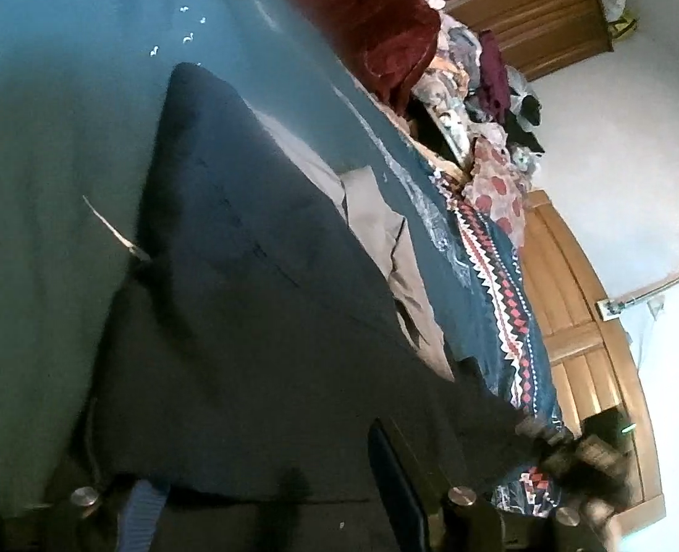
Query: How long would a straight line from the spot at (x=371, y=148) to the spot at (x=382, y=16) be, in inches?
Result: 37.5 in
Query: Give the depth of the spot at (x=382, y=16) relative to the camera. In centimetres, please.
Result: 118.2 cm
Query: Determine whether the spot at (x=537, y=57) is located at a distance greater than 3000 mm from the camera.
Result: No
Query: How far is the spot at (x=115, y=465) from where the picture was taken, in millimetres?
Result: 76 mm
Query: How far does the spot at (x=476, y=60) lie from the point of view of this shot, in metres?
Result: 1.526 m
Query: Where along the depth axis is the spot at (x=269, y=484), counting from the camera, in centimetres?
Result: 12.2 cm
